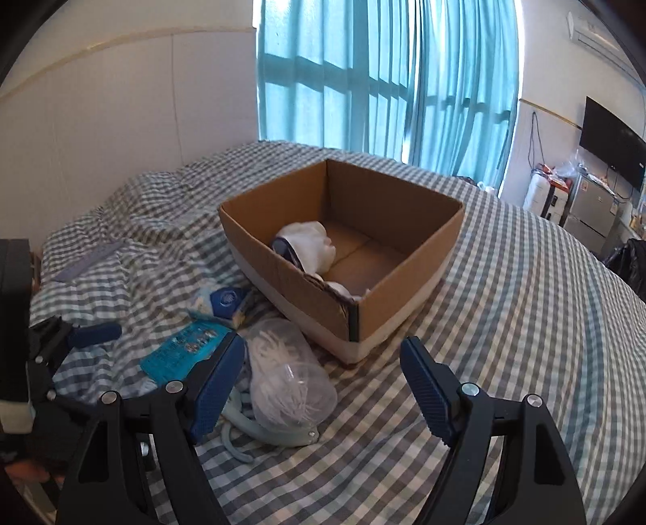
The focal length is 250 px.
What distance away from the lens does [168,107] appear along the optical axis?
526 millimetres

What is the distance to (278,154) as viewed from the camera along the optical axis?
680 millimetres

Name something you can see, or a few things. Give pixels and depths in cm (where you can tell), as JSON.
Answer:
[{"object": "open cardboard box", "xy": [404, 283], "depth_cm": 18.6}, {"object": "pale green hanger", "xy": [259, 428]}, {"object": "TV", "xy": [610, 137]}, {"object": "blue-and-white pouch", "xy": [222, 301], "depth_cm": 26.5}, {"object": "teal flat packet", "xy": [186, 351], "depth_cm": 21.3}]

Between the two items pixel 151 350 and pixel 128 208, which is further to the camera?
pixel 128 208

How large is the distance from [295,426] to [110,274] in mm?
354

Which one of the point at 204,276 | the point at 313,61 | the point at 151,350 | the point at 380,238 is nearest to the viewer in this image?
the point at 151,350

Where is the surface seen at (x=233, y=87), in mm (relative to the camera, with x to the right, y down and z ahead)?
(-313, -642, 650)

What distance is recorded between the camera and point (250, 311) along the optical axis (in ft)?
0.930

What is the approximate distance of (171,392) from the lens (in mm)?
65

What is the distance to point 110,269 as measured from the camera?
11.51 inches

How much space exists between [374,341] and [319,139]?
121.5cm

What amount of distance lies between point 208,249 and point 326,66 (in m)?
1.179

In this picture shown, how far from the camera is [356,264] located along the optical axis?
330 millimetres

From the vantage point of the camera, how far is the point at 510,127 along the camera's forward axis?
4.277ft

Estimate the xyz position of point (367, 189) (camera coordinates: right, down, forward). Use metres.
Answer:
(0.061, -0.111, 0.323)

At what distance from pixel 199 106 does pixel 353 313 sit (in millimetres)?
832

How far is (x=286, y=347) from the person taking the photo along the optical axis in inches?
8.18

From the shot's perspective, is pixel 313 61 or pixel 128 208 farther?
pixel 313 61
